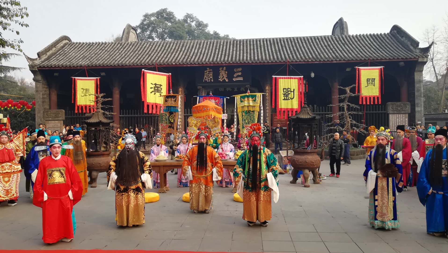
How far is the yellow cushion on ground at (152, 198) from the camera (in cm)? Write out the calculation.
Opposite edges: (144, 197), (159, 197)
Actual size ≈ 30.1 cm
Size in pixels = 159 - 144 = 15 px
Focal length ≈ 310 px
Depth = focal length · actual size / size in pixels = 310 · 30.1 / 15 = 622.1 cm
